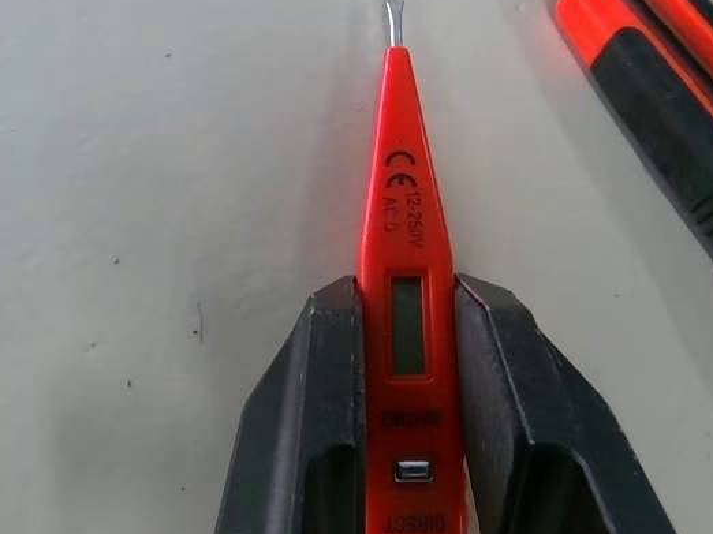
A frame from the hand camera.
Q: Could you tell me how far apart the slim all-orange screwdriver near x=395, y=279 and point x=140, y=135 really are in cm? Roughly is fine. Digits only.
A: 6
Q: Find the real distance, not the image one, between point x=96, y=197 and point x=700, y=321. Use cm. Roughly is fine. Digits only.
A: 12
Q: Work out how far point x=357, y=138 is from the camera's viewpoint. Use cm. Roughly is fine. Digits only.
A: 11
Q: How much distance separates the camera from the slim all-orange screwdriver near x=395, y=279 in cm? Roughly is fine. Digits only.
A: 9
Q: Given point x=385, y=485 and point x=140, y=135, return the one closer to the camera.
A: point x=385, y=485
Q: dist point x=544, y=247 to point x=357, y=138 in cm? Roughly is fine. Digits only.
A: 4
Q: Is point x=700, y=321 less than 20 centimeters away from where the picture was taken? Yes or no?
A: Yes.
